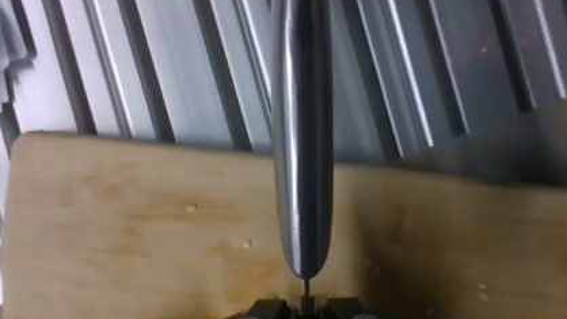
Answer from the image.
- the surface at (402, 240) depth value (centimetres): 32.4
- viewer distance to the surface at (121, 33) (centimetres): 34.3
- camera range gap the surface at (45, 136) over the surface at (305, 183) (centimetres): 16.9
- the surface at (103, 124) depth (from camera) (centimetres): 34.5
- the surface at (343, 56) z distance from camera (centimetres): 34.0
